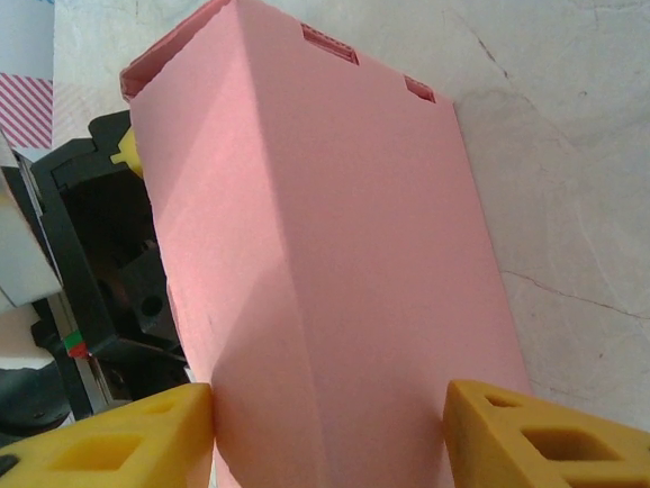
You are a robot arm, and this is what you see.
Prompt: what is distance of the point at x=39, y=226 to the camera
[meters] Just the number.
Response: 0.132

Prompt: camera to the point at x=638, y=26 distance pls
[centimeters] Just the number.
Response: 11.7

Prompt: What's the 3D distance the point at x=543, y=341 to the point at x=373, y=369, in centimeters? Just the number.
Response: 8.3

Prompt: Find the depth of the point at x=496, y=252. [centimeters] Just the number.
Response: 14.9

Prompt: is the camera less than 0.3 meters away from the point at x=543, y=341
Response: Yep

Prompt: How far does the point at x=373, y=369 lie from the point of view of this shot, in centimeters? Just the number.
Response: 8.5

